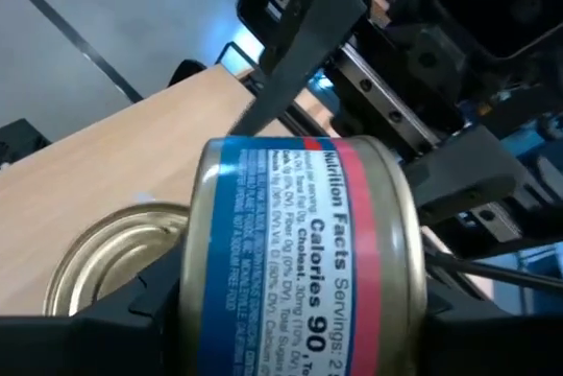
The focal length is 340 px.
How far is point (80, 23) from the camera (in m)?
1.48
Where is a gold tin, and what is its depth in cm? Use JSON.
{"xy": [395, 236], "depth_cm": 6.4}
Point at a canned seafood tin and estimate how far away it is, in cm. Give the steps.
Position in the image: (303, 286)
Opposite edges: (184, 256), (422, 256)
Apparent size = 422 - 184 = 238 px
Actual size ≈ 4.5 cm
Depth = focal length * actual size / apparent size = 340 * 4.5 / 238 = 6.4 cm
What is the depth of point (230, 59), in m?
0.41
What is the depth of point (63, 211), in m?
0.23
